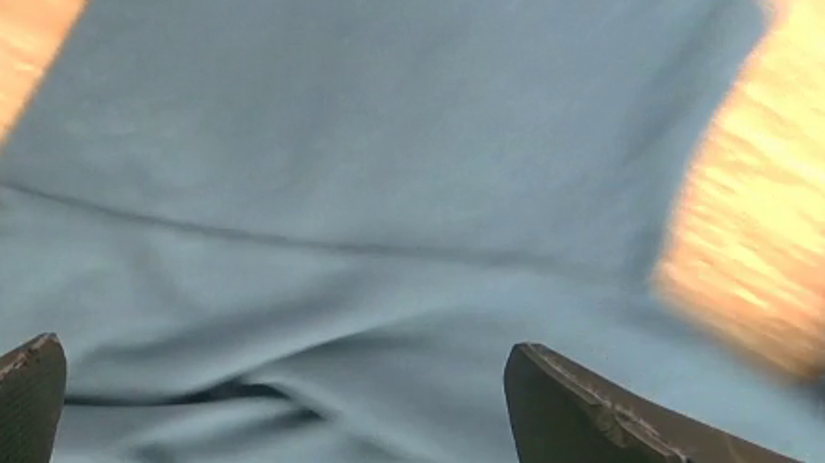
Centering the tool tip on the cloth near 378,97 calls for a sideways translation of 2.8 cm to the right.
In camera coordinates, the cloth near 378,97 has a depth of 24.3 cm.
